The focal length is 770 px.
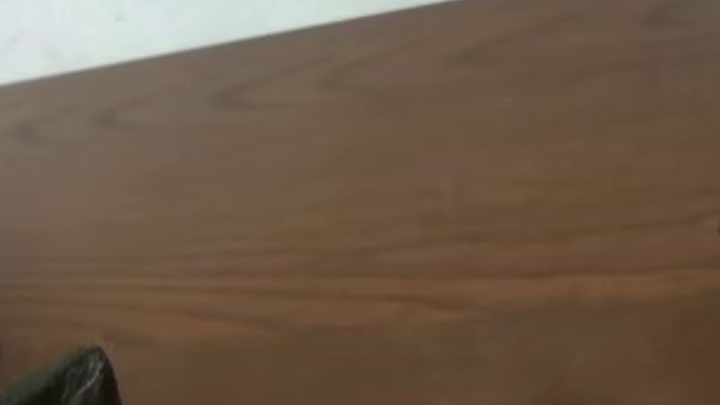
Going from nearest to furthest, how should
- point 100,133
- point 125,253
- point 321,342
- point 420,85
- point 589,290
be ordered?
point 589,290 → point 321,342 → point 125,253 → point 420,85 → point 100,133

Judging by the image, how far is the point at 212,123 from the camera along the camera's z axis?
57.8cm

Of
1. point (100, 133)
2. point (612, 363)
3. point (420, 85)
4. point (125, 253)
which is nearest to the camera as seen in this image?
point (612, 363)

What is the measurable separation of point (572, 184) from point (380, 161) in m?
0.13

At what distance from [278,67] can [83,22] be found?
0.734 feet

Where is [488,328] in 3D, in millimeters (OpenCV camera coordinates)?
(56, 54, 330)

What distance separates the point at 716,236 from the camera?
319 millimetres

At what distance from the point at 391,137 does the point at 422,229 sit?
9.6cm

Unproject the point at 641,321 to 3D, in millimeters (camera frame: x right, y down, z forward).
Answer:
(114, 49, 301)

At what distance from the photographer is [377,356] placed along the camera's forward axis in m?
0.34

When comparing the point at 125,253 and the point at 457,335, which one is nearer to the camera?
the point at 457,335

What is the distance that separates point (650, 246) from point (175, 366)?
0.23m

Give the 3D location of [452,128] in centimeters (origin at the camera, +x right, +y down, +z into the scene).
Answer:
(5.7, -4.5, 46.1)

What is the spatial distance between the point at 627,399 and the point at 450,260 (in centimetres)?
11.8

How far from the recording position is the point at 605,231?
0.35m

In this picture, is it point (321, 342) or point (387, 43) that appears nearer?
point (321, 342)

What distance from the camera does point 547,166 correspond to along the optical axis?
1.313 feet

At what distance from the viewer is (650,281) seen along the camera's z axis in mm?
315

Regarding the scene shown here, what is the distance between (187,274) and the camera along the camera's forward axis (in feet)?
1.44

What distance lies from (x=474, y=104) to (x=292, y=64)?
19.2cm

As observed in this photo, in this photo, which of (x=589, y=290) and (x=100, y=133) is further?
(x=100, y=133)

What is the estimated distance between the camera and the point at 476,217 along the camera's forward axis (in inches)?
15.29

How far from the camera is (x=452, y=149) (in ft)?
1.45
